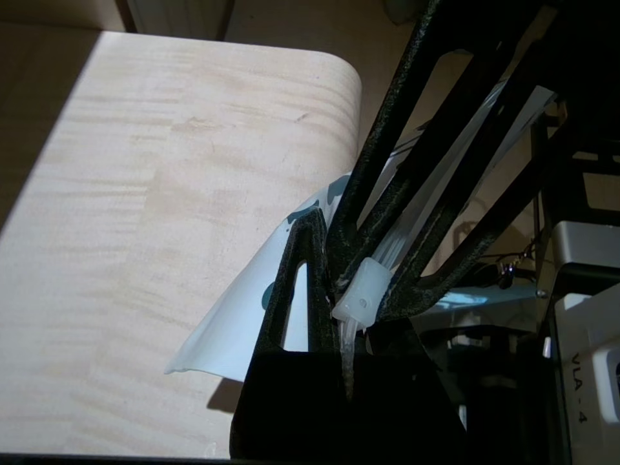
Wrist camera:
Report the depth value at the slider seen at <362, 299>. 7.9 centimetres
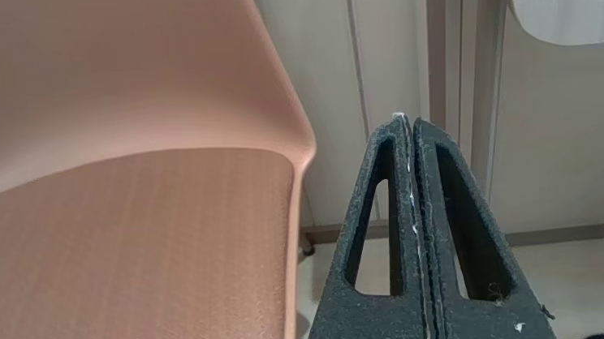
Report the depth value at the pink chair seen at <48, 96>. 62.0 centimetres
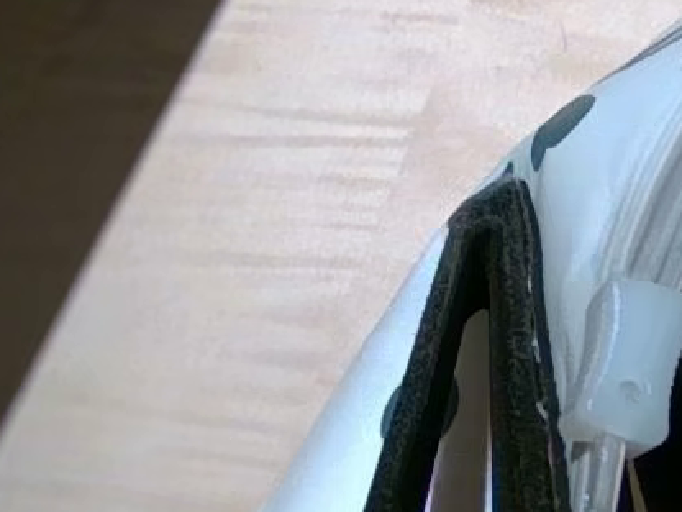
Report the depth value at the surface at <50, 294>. 30.7 centimetres
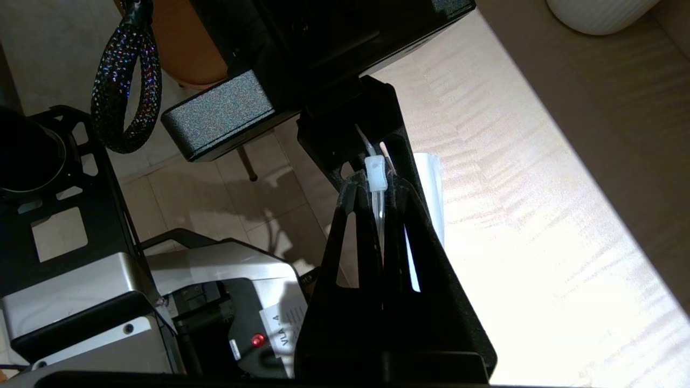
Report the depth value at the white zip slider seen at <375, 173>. 10.9 centimetres
